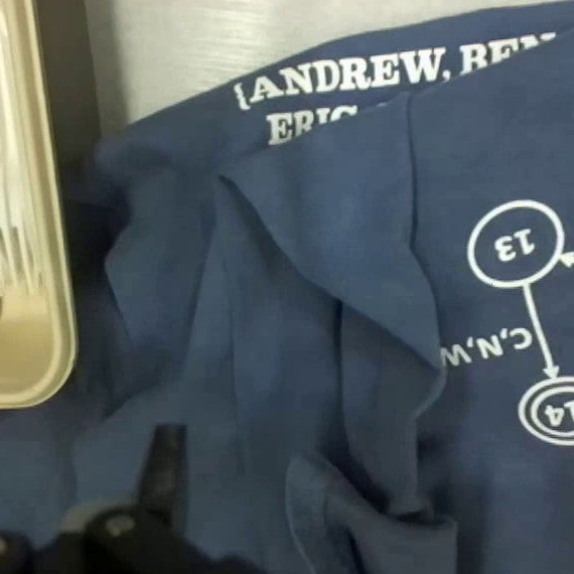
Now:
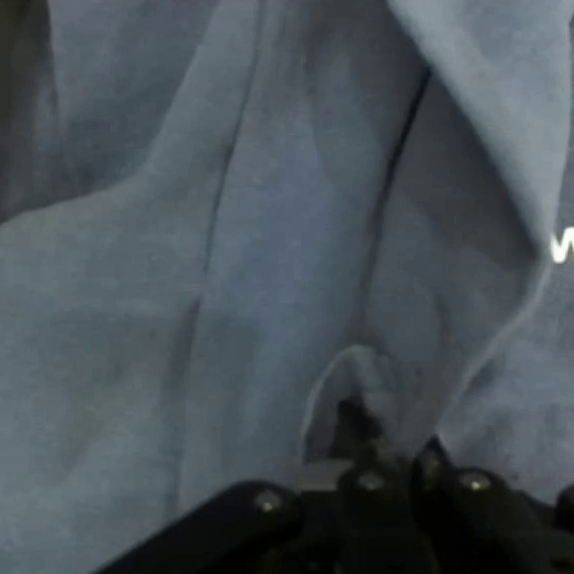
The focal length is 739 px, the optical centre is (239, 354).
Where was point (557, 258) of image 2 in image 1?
[454, 363]
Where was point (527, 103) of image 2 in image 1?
[394, 290]
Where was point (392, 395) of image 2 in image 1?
[367, 471]
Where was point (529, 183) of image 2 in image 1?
[405, 338]
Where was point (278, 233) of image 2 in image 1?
[273, 386]
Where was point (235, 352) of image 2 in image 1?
[268, 460]
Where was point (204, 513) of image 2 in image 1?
on the gripper
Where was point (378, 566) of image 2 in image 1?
on the gripper
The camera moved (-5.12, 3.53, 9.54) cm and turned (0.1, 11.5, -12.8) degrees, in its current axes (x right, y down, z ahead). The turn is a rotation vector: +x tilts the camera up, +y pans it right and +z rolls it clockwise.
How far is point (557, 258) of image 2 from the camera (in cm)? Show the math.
In image 1: (454, 363)
Lens distortion: small
Without the rotation = (454, 363) rotated by (-0.1, -11.5, 12.8) degrees = (294, 393)
Disparity in x = 294 - 557 = -263 px
Pixels from centre = 294 - 239 = 55 px
Depth = (focal length × move right - pixels from centre × move ahead) / disparity = (739 × (-5.12) - 55 × 9.54) / (-263) = (-3783.68 - 524.7) / (-263) = -4308.38 / (-263) = 16.4 cm
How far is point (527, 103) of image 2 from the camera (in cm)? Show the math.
In image 1: (394, 290)
Lens distortion: small
Without the rotation = (394, 290) rotated by (-0.1, -11.5, 12.8) degrees = (255, 312)
Disparity in x = 255 - 527 = -272 px
Pixels from centre = 255 - 239 = 16 px
Depth = (focal length × move right - pixels from centre × move ahead) / disparity = (739 × (-5.12) - 16 × 9.54) / (-272) = (-3783.68 - 152.64) / (-272) = -3936.32 / (-272) = 14.5 cm
